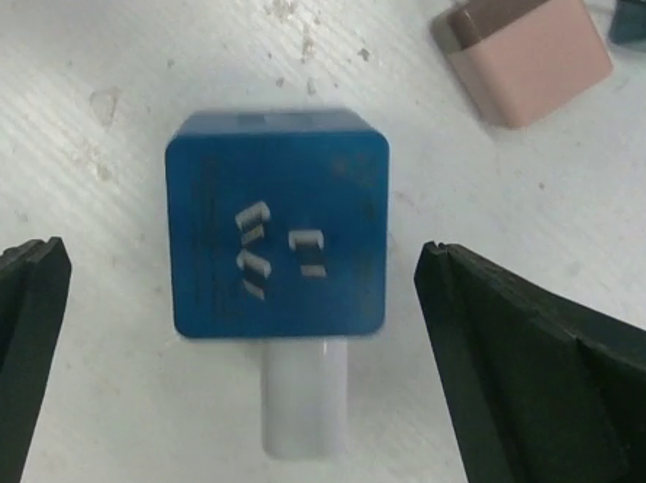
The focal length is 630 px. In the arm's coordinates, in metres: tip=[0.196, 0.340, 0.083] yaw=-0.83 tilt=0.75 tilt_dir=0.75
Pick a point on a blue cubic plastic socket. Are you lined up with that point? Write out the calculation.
Blue cubic plastic socket: at (273, 174)
Spot straight below the gripper: (242, 232)
Gap right in the picture ≈ 0.008 m
Gap up in the picture ≈ 0.017 m
Picture right, in the arm's axes = (cos(yaw), sin(yaw)) = (cos(-0.83), sin(-0.83)) = (0.675, -0.738)
Picture up, in the arm's axes = (-sin(yaw), cos(yaw)) = (0.738, 0.675)
Move = gap right × picture right + gap up × picture up = 0.008 × (0.675, -0.738) + 0.017 × (0.738, 0.675) = (0.018, 0.006) m
Target = tip + move = (0.196, 0.340) + (0.018, 0.006) = (0.214, 0.346) m
Length of the move = √(0.018² + 0.006²) = 0.019 m
Lined up (within 0.02 m)? 0.019 < 0.02, so yes
